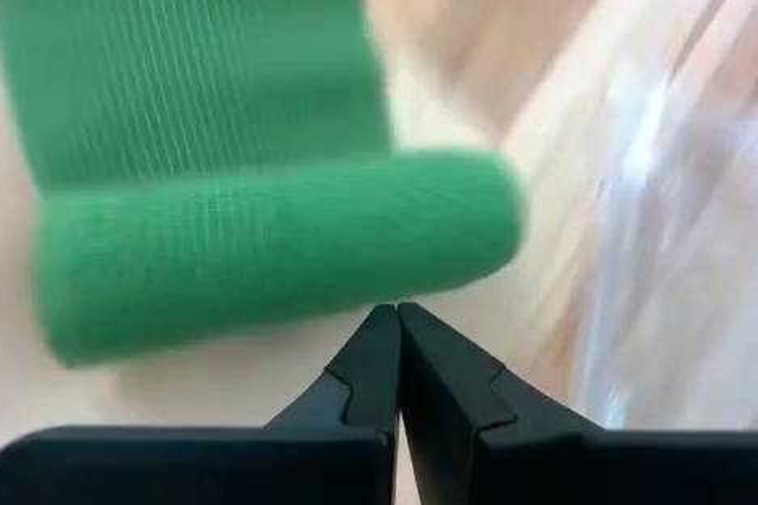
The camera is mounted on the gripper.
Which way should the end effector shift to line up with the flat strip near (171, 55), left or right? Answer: Left.
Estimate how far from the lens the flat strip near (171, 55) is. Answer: 138 millimetres.
